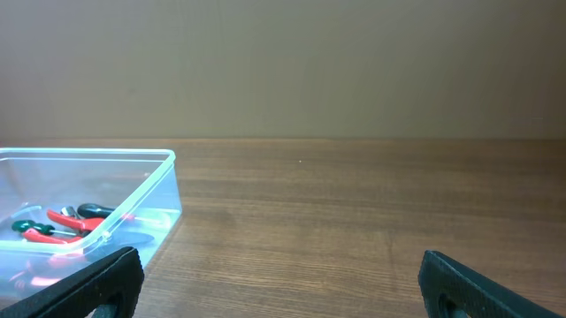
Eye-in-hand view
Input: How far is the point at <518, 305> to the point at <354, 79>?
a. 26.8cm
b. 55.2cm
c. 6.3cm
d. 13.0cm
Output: b
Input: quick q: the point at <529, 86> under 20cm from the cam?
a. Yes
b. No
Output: b
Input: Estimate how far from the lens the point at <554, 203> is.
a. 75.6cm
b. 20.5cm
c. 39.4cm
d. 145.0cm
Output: c
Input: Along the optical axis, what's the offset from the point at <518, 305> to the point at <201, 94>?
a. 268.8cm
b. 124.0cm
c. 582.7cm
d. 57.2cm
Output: d
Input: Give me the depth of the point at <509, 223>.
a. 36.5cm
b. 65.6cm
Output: a
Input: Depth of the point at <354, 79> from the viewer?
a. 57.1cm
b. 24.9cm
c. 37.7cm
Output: a
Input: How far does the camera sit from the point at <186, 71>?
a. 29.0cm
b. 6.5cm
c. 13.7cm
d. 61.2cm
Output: d
